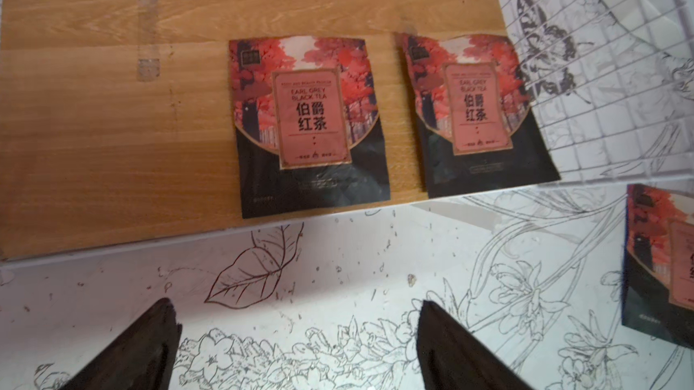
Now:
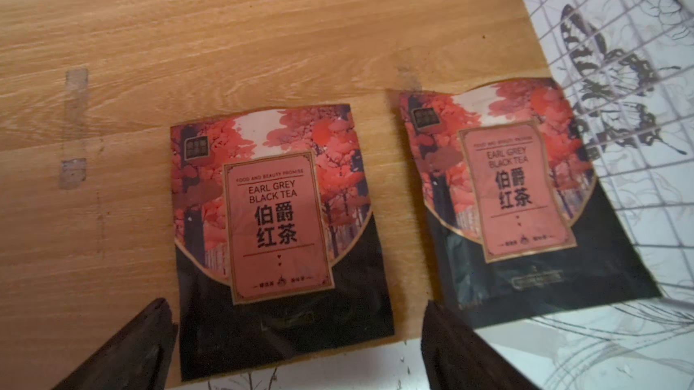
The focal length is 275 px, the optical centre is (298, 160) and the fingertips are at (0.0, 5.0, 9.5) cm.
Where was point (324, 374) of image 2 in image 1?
[336, 233]
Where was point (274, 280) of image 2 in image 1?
[310, 154]
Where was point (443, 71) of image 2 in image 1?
[433, 23]
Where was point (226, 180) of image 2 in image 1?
[274, 83]
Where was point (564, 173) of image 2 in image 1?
[509, 101]
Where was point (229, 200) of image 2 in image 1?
[277, 97]
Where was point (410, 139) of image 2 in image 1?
[408, 66]
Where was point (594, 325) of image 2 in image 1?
[520, 211]
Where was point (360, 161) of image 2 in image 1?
[371, 80]
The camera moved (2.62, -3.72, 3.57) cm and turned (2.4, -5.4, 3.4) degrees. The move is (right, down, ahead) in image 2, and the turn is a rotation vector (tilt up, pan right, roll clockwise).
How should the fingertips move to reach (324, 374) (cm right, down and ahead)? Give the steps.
Same point in image 1: (336, 233)
Lens distortion: small
With the camera's turn undone = (336, 233) rotated by (-2.4, 5.4, -3.4) degrees = (368, 244)
Parallax in y = 244 - 374 = -130 px
Pixels from centre = 244 - 160 = 84 px
Depth = (focal length · move down - pixels from centre · move ahead) / parallax = (275 · (-3.72) - 84 · 3.57) / (-130) = (-1023 - 299.88) / (-130) = -1322.88 / (-130) = 10.2 cm
Right of the camera ≈ 1.0 cm
Down from the camera ≈ 7.5 cm
From the fingertips = (right, down, depth) - fingertips = (1.0, 7.5, 10.2) - (0.0, 5.0, 9.5) = (1.0, 2.5, 0.7) cm
Between the fingers? no
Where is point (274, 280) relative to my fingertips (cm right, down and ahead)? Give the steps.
Same point in image 1: (310, 154)
Lens distortion: small
With the camera's turn undone = (310, 154) rotated by (-2.4, 5.4, -3.4) degrees = (336, 164)
Parallax in y = 164 - 280 = -116 px
Pixels from centre = 164 - 160 = 4 px
Depth = (focal length · move down - pixels from centre · move ahead) / parallax = (275 · (-3.72) - 4 · 3.57) / (-116) = (-1023 - 14.28) / (-116) = -1037.28 / (-116) = 8.9 cm
Right of the camera ≈ -0.8 cm
Down from the camera ≈ 3.6 cm
From the fingertips = (right, down, depth) - fingertips = (-0.8, 3.6, 8.9) - (0.0, 5.0, 9.5) = (-0.8, -1.4, -0.6) cm
Between the fingers? maybe
